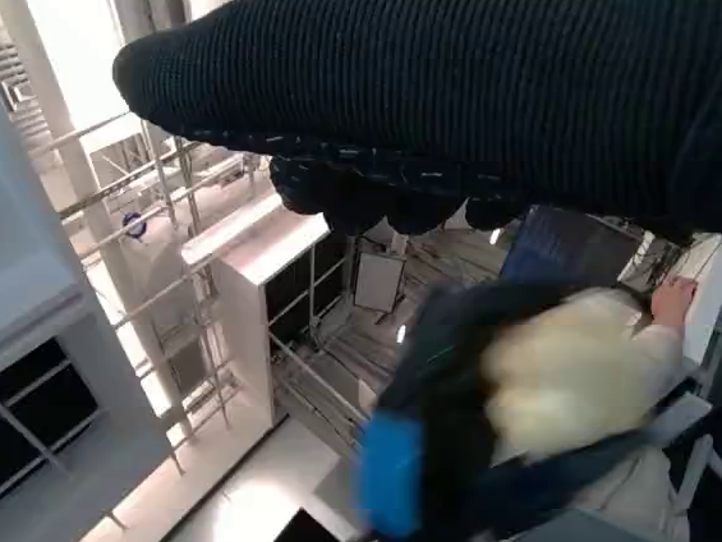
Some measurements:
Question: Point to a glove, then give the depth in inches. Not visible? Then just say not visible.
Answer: (484, 91), 2.2 inches

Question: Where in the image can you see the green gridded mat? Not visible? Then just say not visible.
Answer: not visible

